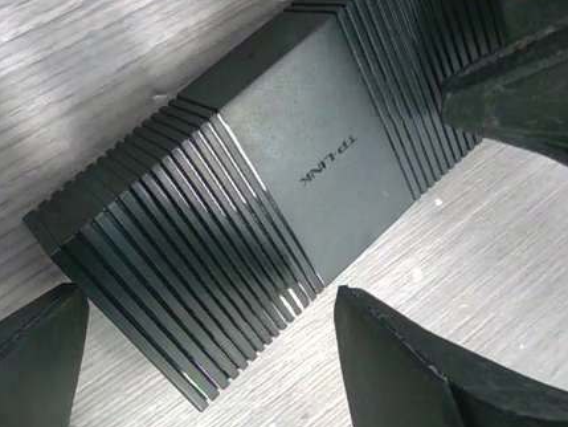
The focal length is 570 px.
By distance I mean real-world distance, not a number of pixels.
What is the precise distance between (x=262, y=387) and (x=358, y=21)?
127 millimetres

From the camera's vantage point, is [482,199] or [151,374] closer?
[151,374]

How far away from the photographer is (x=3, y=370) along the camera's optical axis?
86 mm

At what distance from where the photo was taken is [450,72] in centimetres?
16.8

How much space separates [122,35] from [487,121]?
3.72 inches

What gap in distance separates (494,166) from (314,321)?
0.10 metres

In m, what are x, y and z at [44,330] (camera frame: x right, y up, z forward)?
(-0.047, -0.023, 0.107)

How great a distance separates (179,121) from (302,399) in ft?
0.41

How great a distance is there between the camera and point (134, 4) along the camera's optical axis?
0.14 meters

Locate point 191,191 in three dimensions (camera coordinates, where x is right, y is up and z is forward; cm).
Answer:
(-2.2, 0.5, 13.3)

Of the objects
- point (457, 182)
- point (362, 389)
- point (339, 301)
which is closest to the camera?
point (362, 389)

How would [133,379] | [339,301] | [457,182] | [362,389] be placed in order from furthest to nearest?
[457,182] > [133,379] > [339,301] > [362,389]

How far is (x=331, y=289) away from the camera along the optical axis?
0.21 meters

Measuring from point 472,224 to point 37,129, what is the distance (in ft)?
0.57

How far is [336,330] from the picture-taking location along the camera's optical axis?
14.9 cm

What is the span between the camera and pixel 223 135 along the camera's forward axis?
0.13 metres

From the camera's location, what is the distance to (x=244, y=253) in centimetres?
14.6

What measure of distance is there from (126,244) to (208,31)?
63mm

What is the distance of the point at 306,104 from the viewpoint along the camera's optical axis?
0.473 ft

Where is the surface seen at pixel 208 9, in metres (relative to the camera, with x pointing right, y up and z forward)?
(-0.020, 0.054, 0.150)

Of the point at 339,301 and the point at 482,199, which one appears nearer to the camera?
the point at 339,301

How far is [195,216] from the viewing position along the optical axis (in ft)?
0.44

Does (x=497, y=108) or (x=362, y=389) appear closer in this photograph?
(x=362, y=389)
